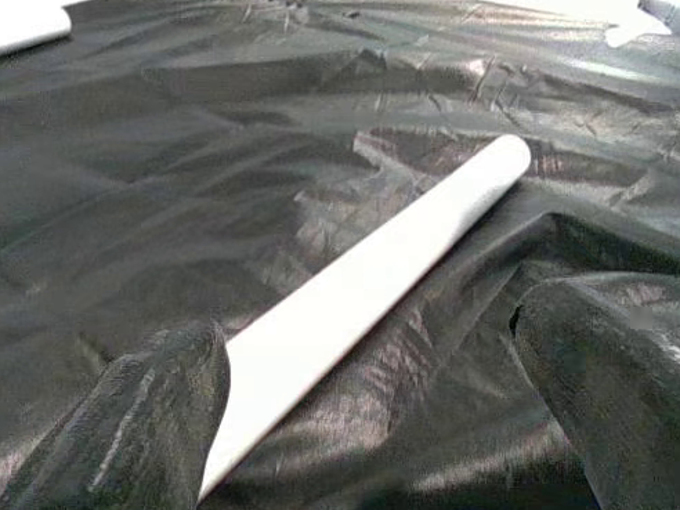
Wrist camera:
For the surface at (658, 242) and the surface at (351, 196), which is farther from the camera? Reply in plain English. The surface at (351, 196), I'd say.
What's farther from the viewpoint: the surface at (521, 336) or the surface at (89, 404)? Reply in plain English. The more distant is the surface at (521, 336).
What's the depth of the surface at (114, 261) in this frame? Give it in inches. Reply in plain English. Somewhere near 7.8 inches.
